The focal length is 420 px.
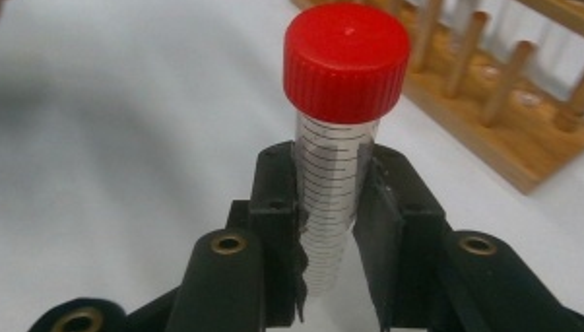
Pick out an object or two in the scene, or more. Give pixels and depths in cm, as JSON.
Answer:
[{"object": "red cap", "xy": [346, 63], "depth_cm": 5.4}]

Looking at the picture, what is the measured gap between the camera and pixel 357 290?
20.6 cm

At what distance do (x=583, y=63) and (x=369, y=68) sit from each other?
0.340 metres

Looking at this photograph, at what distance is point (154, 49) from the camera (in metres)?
0.316

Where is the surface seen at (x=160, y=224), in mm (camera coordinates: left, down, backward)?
(71, 31, -226)

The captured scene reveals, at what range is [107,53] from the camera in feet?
1.027

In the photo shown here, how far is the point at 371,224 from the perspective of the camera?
88 millimetres

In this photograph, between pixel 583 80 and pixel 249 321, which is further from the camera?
pixel 583 80

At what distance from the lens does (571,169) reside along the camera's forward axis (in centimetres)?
25.3

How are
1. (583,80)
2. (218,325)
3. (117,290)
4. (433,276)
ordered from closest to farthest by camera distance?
(218,325), (433,276), (117,290), (583,80)

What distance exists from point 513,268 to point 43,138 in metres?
0.275

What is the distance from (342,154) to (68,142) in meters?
0.239

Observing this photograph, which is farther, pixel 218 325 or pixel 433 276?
pixel 433 276

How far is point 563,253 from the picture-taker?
220 millimetres

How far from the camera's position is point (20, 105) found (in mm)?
278

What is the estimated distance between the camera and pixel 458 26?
0.279 m

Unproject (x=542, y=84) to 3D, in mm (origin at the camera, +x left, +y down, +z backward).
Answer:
(-152, -49, -255)

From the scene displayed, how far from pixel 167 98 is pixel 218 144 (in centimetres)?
5.6
